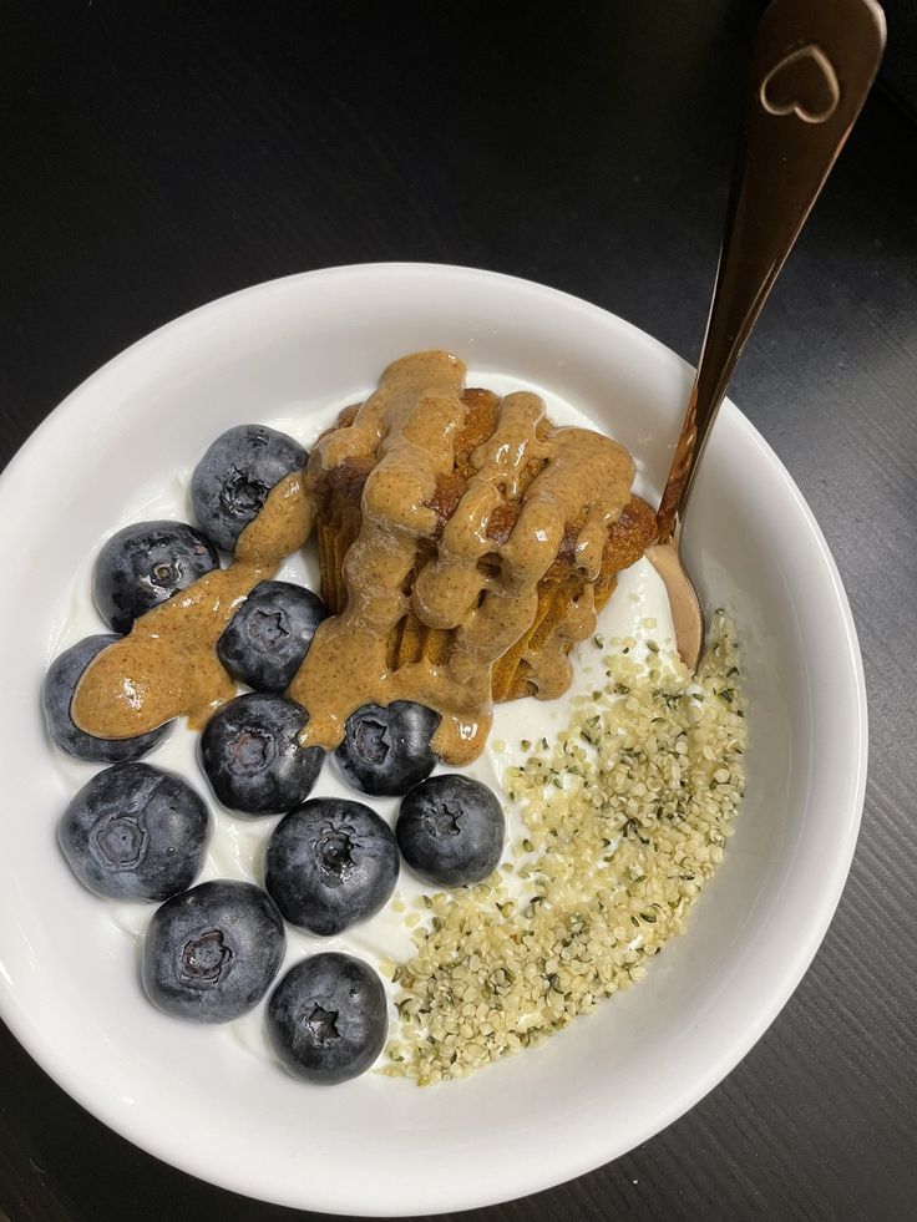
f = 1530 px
Where along the depth axis is the spot at pixel (52, 1038), counting from the camera?
204 millimeters.
Which of the spot at pixel (117, 231) and the spot at pixel (369, 554) is at the front, depth-wise?
The spot at pixel (369, 554).
Which of the heart shape on spoon handle at (802, 86) and the spot at pixel (307, 924) is the camera farther from?
The spot at pixel (307, 924).
Is the blueberry at (135, 833) less than 300 millimeters away from where the picture was taken? True or false?
True.
